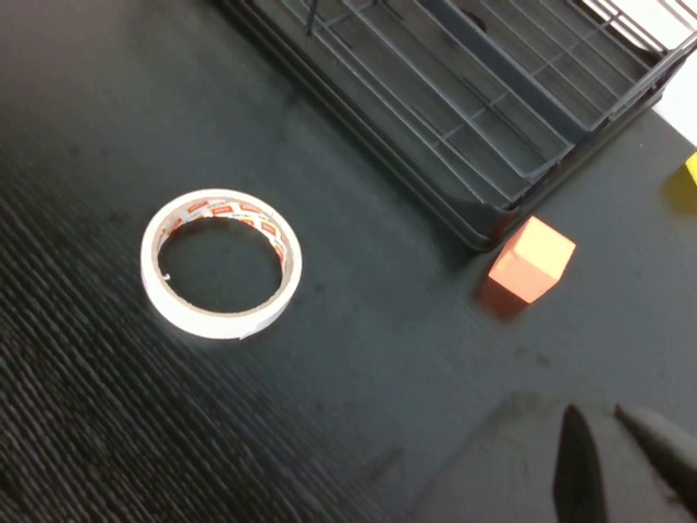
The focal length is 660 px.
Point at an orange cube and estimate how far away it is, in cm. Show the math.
Location: (530, 264)
Edges: (512, 293), (553, 230)
Size in pixels = sqrt((553 - 512)^2 + (293 - 230)^2) = 75 px
Physical size ≈ 5.1 cm
Depth = focal length * physical size / size in pixels = 660 * 5.1 / 75 = 44.9 cm
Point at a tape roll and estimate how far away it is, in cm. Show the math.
Location: (209, 202)
Edges: (141, 263), (301, 263)
Size in pixels = 301 - 141 = 160 px
Physical size ≈ 9.3 cm
Depth = focal length * physical size / size in pixels = 660 * 9.3 / 160 = 38.4 cm
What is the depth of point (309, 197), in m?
0.453
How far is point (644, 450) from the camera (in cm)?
9.5
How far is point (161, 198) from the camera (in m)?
0.418
